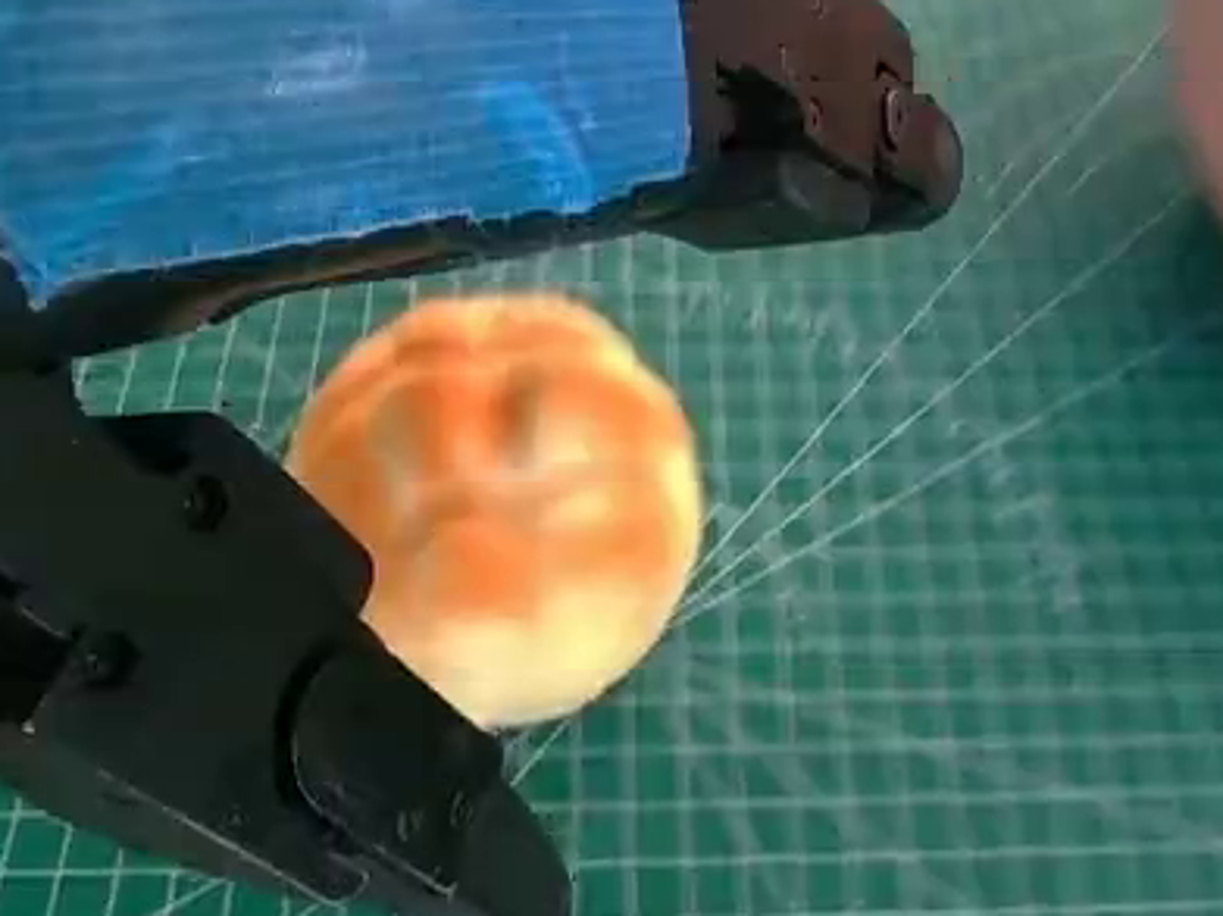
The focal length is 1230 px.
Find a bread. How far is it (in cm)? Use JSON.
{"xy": [498, 445], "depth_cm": 19.6}
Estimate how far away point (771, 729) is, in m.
0.22
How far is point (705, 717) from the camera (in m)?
0.22
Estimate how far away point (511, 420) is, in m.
0.20
